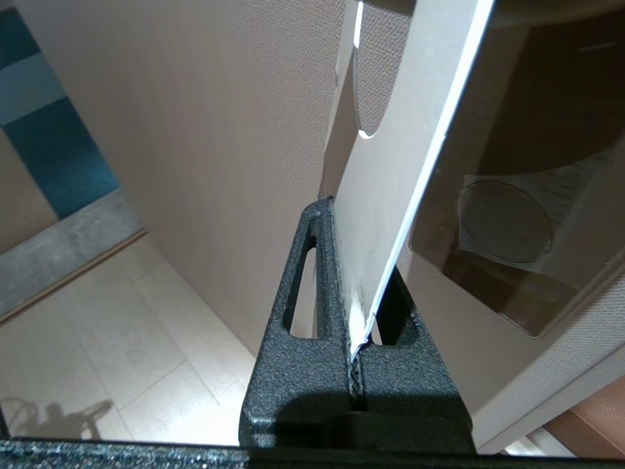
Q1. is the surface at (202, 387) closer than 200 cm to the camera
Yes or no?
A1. yes

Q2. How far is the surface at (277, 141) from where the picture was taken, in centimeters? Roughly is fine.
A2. 29 cm

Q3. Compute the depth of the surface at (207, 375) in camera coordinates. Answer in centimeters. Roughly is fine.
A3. 102 cm

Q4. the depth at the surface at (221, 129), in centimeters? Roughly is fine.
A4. 35 cm

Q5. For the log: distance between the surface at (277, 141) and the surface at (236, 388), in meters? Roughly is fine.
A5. 0.86 m

